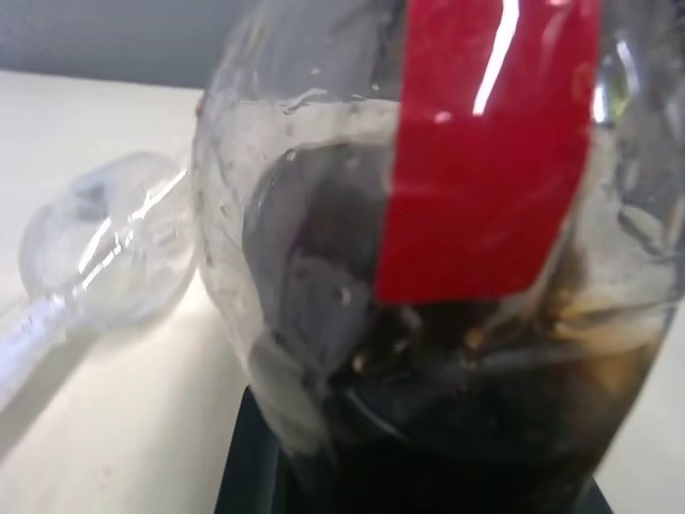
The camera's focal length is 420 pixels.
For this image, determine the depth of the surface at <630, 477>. 16.8 centimetres
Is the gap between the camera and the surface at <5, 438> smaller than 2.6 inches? nope
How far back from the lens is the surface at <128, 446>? 16.1 centimetres
